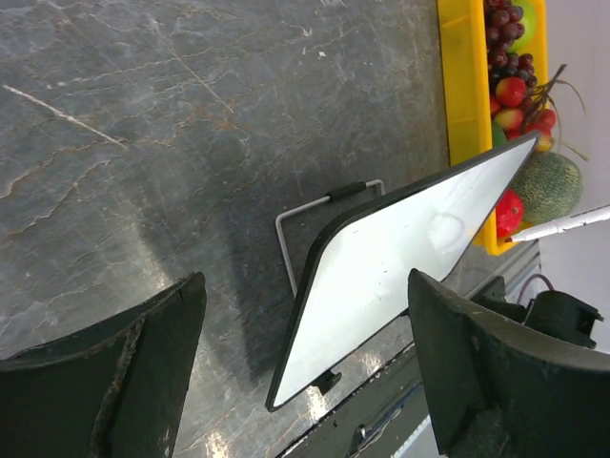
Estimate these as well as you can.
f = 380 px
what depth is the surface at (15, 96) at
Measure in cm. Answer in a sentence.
The camera is separated from the surface at (15, 96) by 20.9 centimetres.
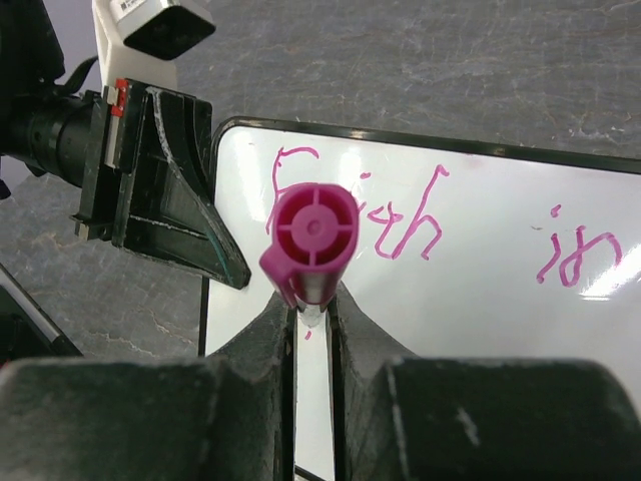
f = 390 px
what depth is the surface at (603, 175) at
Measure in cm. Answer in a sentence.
The camera is separated from the surface at (603, 175) by 15.4 centimetres.
